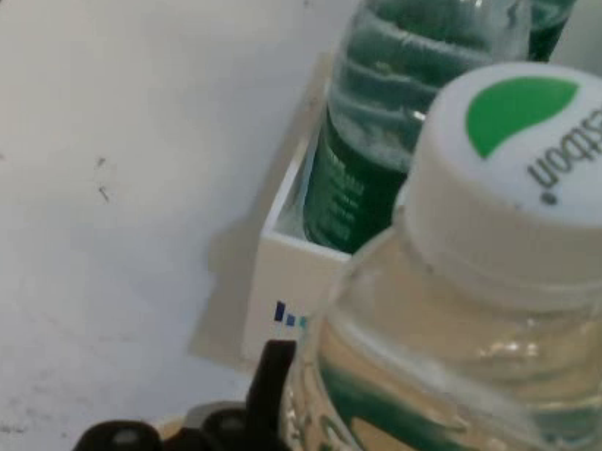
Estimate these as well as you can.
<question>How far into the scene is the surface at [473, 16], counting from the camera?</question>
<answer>0.261 metres.</answer>
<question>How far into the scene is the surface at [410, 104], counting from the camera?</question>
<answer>0.279 metres.</answer>
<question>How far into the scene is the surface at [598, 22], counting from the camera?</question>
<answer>0.419 metres.</answer>
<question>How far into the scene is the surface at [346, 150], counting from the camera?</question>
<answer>0.300 metres.</answer>
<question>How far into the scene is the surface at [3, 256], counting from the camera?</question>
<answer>0.375 metres.</answer>
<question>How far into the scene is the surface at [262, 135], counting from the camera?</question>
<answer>0.438 metres.</answer>
